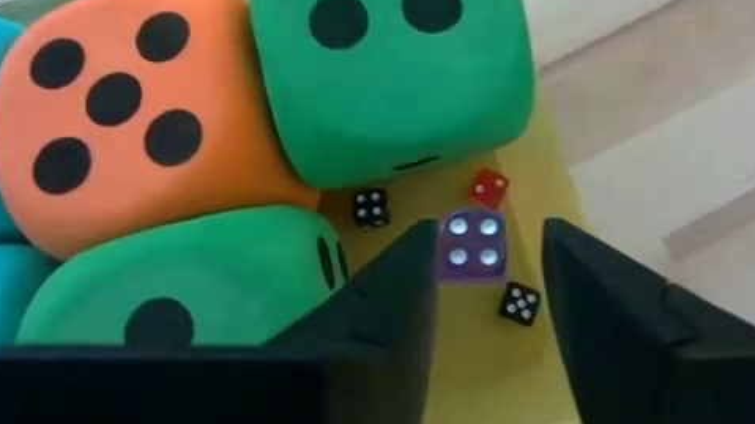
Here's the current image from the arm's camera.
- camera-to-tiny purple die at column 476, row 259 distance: 11 cm
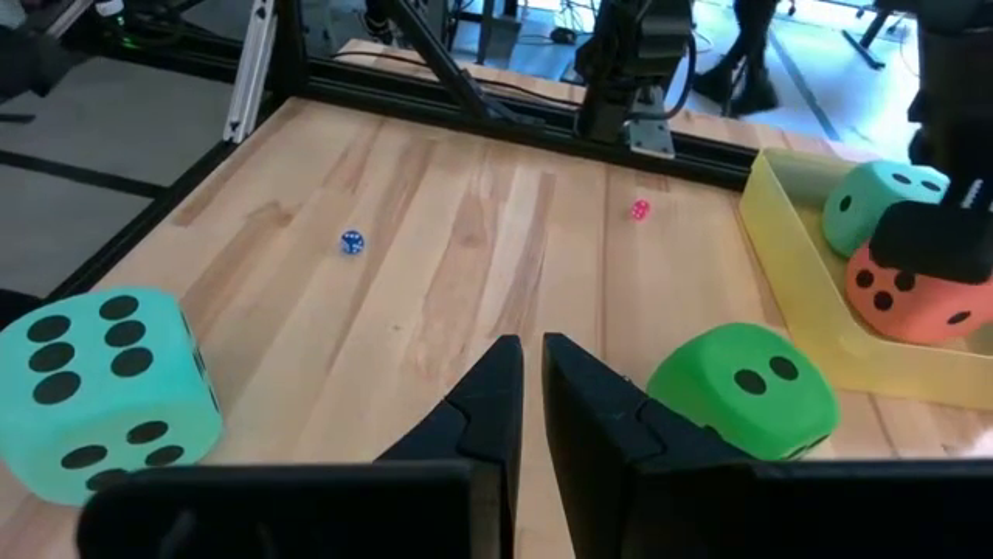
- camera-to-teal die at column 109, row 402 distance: 22 cm
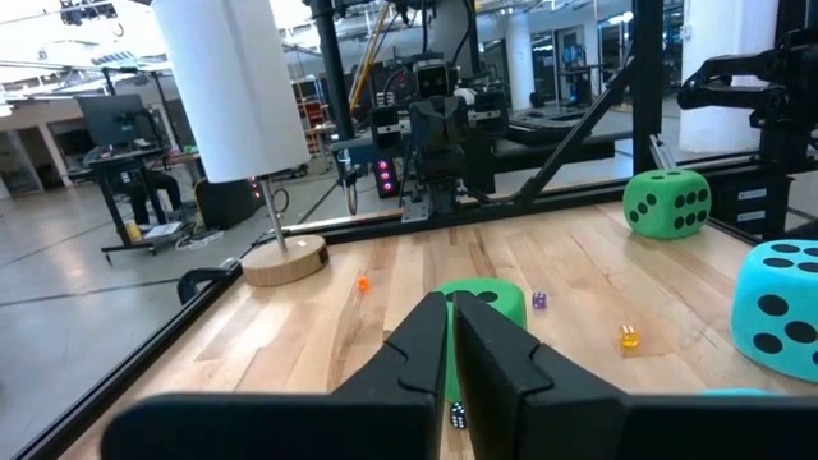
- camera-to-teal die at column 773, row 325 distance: 30 cm
